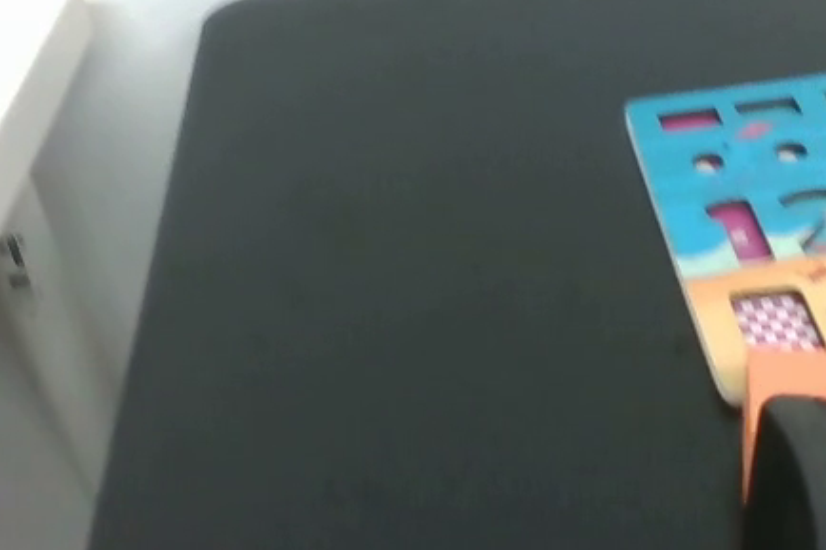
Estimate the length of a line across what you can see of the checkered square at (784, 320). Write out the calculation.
Real size ≈ 2.5 cm
Edges: (739, 320), (813, 320)
Size in the image = 813 − 739 = 74 px
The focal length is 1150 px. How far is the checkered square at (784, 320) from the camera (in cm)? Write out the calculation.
Depth = focal length × real size / size in the image = 1150 × 2.5 / 74 = 38.9 cm
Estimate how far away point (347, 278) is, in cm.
45.0
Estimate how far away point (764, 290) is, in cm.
41.4
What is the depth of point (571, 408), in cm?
38.0
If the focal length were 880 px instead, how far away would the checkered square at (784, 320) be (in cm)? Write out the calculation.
Depth = focal length × real size / size in the image = 880 × 2.5 / 74 = 29.7 cm
